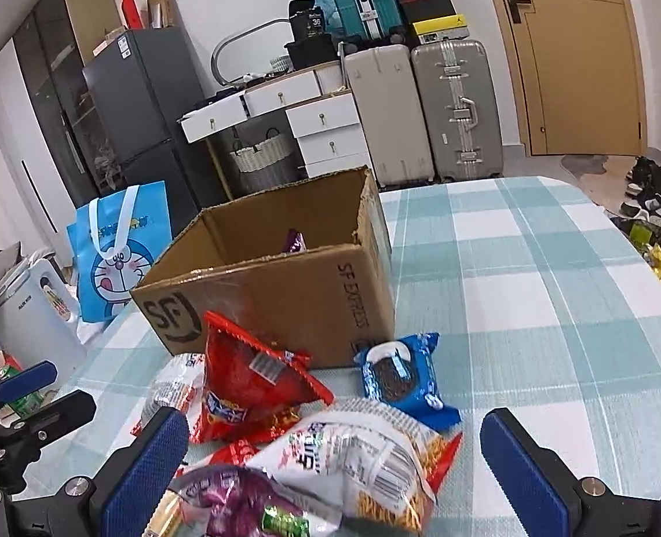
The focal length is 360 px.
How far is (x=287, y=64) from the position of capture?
1.81m

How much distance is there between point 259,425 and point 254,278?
0.10 meters

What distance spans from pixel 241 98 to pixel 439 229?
171.5 cm

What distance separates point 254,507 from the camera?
127 mm

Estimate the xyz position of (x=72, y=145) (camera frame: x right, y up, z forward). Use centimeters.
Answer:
(-208.4, 107.8, 221.5)

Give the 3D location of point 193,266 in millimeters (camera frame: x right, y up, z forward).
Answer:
(-143, 5, 354)

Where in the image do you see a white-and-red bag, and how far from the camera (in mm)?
[365,468], 138 mm

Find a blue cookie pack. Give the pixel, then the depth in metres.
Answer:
(405, 375), 0.212 metres

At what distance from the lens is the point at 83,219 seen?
62.2cm

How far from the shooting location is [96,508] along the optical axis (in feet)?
0.17

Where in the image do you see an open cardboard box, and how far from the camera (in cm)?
[284,294], 23.7 cm

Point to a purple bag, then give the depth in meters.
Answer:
[255,532], 0.123 meters

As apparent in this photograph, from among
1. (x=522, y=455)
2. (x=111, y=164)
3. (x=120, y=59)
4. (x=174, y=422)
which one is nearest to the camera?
(x=522, y=455)

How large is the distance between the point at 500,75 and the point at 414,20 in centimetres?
73.7

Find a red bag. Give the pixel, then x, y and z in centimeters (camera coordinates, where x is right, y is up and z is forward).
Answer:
(249, 381), at (-4.7, -6.4, 19.3)

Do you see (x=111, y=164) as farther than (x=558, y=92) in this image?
Yes

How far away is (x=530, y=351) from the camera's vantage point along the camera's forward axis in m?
0.23

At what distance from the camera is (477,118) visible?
1.52 metres

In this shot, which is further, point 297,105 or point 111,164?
point 111,164

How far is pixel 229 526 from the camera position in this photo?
0.13 m

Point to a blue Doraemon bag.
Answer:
(116, 254)

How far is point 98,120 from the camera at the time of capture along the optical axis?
2.12 metres

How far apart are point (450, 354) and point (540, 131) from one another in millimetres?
2356
